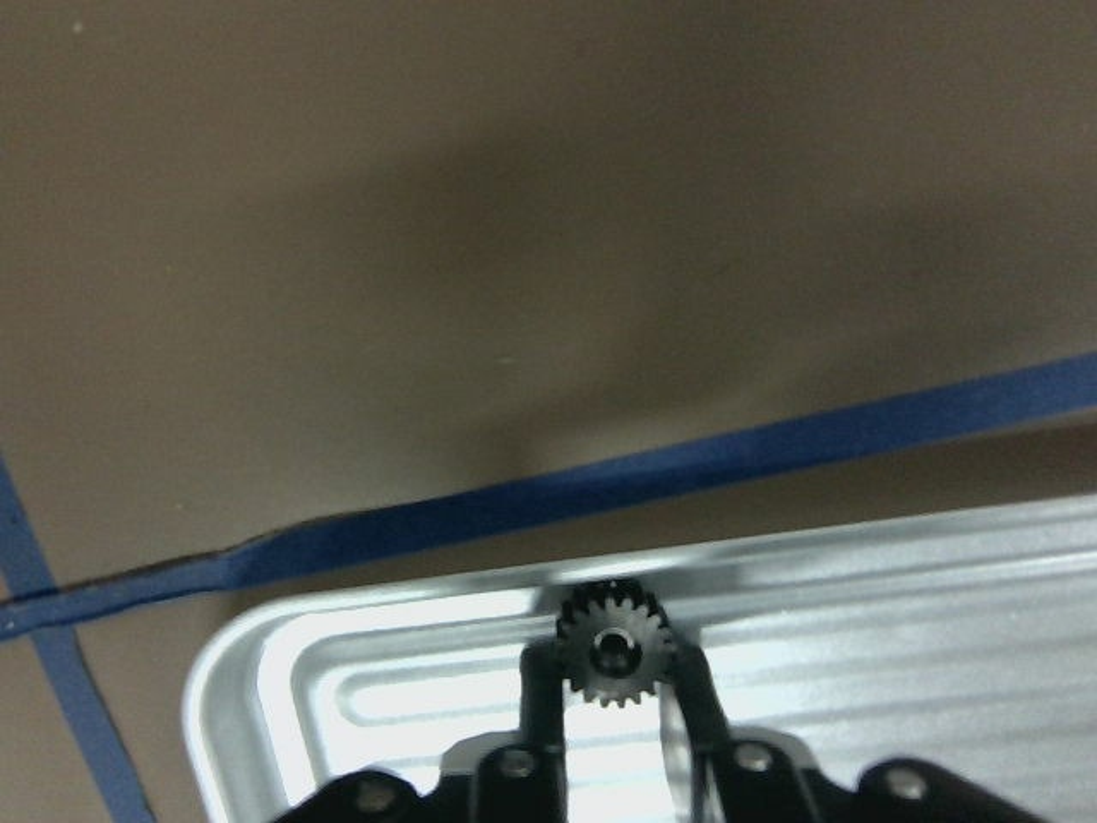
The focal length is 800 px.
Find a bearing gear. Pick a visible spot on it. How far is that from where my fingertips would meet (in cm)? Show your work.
Where the fingertips would meet: at (610, 698), depth: about 16.0 cm
Bearing gear: at (614, 638), depth: about 15.1 cm
Ahead = object depth - fingertip depth = 15.1 - 16.0 = -0.9 cm
Right of the fingertips: about 0.0 cm
Down from the fingertips: about -1.5 cm
Straight-line distance = sqrt(ahead^2 + right^2 + down^2) = sqrt((-0.9)^2 + 0.0^2 + (-1.5)^2) = 1.7 cm
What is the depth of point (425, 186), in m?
0.14
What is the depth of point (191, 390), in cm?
15.4
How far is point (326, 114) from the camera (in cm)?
14.1
